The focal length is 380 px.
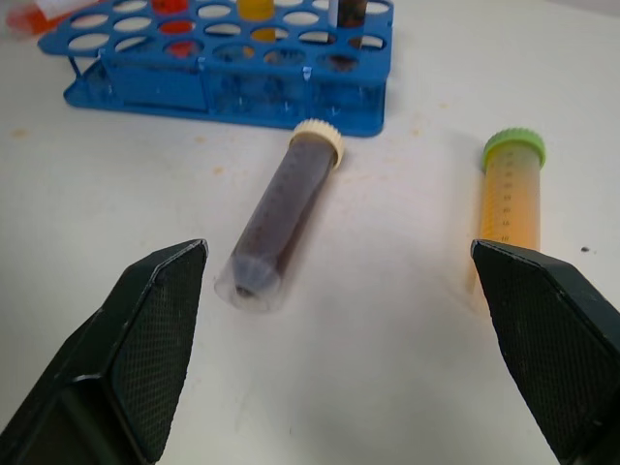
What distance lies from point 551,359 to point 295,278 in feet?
0.45

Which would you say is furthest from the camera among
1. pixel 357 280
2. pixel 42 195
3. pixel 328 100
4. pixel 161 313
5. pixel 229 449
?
pixel 328 100

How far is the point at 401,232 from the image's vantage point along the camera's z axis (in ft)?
0.71

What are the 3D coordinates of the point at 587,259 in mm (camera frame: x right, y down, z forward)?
(152, 16, 205)

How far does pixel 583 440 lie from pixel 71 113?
33.8cm

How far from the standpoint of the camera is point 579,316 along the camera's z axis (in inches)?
2.48

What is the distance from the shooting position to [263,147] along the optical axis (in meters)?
0.26

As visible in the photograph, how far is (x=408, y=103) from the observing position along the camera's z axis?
0.973 ft

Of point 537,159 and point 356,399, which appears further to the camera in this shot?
point 537,159

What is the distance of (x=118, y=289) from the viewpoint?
0.07 meters

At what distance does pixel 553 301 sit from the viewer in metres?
0.07

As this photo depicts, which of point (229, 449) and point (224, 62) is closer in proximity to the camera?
point (229, 449)

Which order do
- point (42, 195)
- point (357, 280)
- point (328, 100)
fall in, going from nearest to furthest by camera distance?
point (357, 280)
point (42, 195)
point (328, 100)

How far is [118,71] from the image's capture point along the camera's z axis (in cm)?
25.9

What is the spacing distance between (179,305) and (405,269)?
0.475ft

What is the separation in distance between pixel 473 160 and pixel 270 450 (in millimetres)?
213

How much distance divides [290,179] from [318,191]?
0.02m

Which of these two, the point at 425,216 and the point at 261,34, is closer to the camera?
the point at 425,216

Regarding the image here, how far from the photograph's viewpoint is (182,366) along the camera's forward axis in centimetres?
8.1

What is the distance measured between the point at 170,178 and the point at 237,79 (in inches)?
3.23

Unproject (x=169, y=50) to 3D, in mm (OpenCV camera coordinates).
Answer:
(-94, -123, 261)

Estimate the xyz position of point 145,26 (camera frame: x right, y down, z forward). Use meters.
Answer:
(-0.118, -0.150, 0.280)

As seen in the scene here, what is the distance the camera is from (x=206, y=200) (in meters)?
0.23
